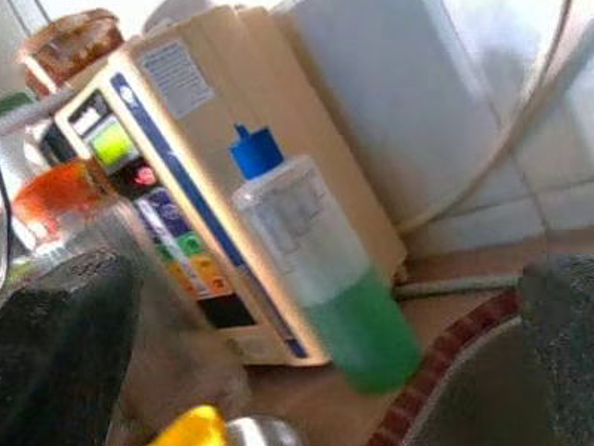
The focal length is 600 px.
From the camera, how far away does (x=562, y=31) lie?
1.296 feet

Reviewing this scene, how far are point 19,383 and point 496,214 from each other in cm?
47.6

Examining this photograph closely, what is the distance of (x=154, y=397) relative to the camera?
19.77 inches

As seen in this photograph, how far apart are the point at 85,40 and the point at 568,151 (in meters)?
0.424

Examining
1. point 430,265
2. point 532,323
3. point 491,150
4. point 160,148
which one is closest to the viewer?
point 532,323

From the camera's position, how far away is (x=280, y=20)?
529 millimetres

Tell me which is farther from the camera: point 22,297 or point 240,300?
point 240,300

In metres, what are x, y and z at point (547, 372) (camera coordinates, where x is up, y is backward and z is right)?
(-0.023, -0.090, 0.038)

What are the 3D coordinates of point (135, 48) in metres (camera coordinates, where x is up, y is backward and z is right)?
(0.116, -0.396, -0.108)

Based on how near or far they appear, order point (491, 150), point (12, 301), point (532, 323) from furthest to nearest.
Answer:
point (491, 150)
point (532, 323)
point (12, 301)

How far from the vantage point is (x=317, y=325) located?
1.327 ft

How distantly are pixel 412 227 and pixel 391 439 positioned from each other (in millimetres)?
223

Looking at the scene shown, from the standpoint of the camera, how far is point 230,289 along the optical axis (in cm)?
46.0

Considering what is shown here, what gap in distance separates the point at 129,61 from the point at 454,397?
315 millimetres

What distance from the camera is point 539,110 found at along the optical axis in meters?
0.431

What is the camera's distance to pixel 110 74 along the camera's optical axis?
40.9 cm

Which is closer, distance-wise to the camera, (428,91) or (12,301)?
(12,301)

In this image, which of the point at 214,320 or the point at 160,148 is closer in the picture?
the point at 160,148

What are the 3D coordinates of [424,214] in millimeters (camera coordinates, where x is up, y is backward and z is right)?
(8, -532, 113)

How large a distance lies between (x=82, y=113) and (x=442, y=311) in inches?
12.63

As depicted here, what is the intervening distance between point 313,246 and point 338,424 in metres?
0.127

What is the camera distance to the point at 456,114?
473mm

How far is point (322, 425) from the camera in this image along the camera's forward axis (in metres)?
0.412
